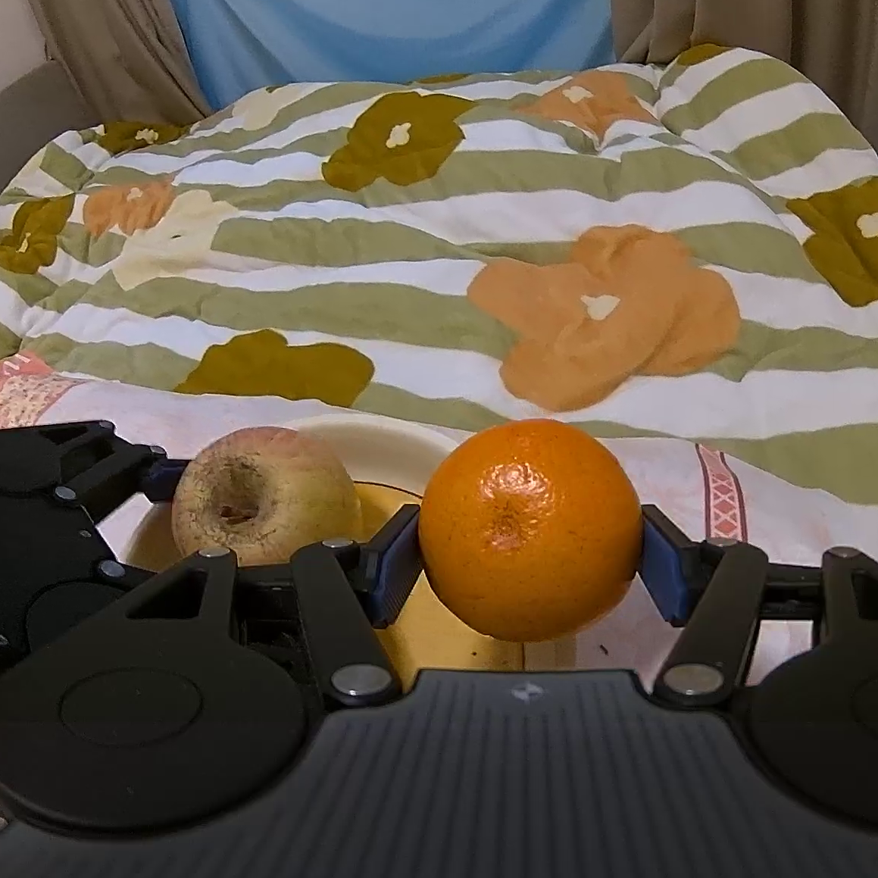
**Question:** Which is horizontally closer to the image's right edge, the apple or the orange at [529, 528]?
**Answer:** the orange

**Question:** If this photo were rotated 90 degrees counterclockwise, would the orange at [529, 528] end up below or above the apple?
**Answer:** above

